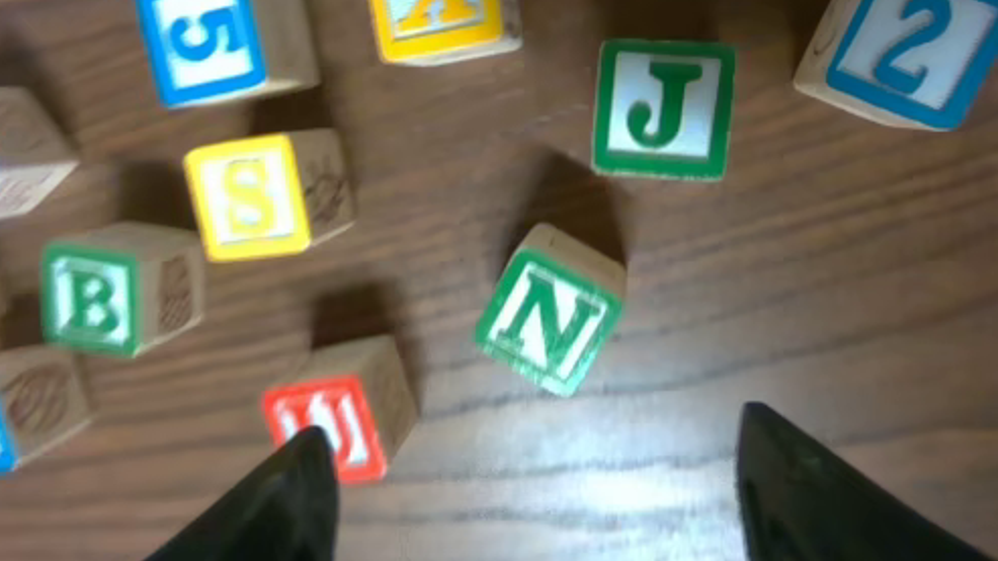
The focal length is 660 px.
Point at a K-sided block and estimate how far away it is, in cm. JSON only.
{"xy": [549, 318], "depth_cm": 16.2}
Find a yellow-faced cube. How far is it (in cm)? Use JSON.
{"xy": [266, 179], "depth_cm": 16.7}
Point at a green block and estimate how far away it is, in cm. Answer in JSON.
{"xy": [667, 84], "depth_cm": 14.6}
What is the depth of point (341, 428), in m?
0.178
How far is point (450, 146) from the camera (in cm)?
18.9
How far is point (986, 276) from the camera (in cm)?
17.2
